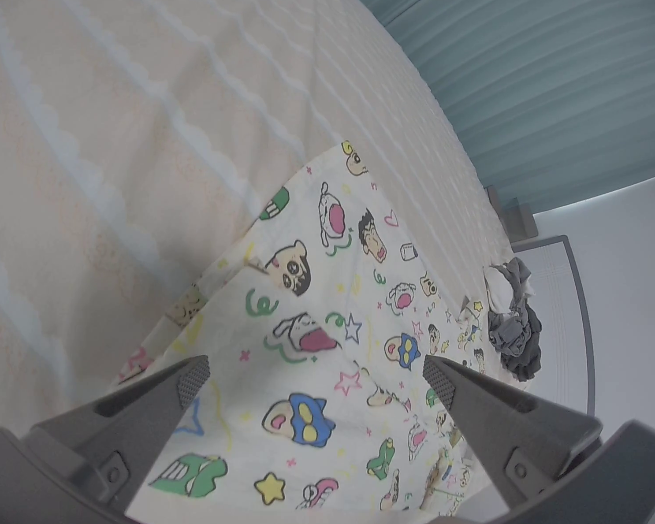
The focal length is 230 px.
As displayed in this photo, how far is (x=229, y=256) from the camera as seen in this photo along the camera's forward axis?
0.142 meters

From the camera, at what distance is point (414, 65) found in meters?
0.976

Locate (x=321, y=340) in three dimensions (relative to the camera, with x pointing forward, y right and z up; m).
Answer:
(0.167, -0.004, -0.059)

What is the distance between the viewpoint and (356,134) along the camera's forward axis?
0.939 feet

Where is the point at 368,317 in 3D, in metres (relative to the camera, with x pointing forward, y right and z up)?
(0.228, 0.042, -0.056)

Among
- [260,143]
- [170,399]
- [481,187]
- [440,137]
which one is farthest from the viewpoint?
[481,187]

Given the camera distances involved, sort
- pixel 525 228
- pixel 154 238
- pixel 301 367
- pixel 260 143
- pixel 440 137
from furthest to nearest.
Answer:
pixel 525 228 > pixel 440 137 > pixel 260 143 > pixel 301 367 > pixel 154 238

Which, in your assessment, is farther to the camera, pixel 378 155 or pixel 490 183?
pixel 490 183

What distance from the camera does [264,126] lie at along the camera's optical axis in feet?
0.591

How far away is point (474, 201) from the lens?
0.801 meters

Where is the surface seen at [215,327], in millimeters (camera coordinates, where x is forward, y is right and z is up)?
(118, -62, -38)

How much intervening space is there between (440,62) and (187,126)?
57.24 inches

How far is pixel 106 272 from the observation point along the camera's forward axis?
90mm

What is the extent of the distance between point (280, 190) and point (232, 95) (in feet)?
0.328

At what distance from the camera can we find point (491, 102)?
97.6 centimetres

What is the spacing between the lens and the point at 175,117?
0.126 m

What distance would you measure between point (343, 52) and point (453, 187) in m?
0.468

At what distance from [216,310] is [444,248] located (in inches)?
16.97

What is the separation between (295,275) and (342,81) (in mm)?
322

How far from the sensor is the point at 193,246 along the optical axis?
0.416 feet

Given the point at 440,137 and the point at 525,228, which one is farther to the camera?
the point at 525,228

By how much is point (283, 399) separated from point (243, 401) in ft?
0.088

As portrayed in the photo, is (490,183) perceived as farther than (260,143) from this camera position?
Yes
